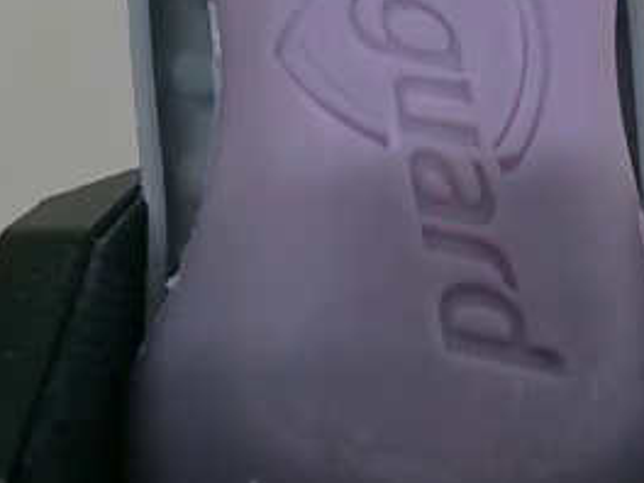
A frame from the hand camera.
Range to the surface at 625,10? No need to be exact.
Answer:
Around 9 cm
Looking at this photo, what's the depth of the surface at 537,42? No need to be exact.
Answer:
Around 8 cm
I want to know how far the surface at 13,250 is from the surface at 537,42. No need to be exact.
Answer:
Around 5 cm
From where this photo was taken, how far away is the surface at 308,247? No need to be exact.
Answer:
Around 7 cm
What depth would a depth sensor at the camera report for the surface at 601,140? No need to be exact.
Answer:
Around 8 cm
